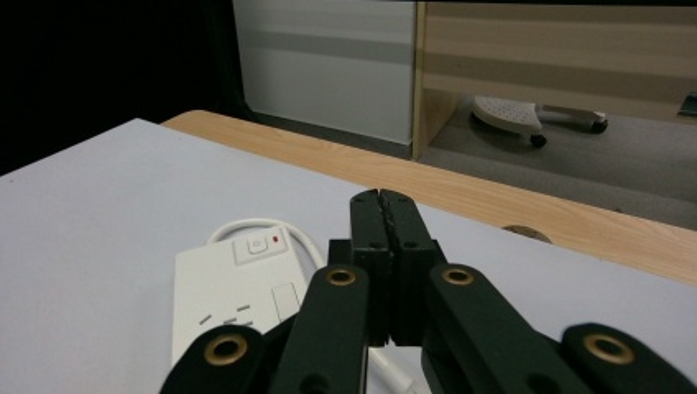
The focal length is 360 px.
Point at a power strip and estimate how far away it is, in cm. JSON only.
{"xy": [240, 283], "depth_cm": 23.7}
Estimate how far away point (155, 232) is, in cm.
32.4
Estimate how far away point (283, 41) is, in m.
1.552
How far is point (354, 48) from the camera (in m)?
1.414
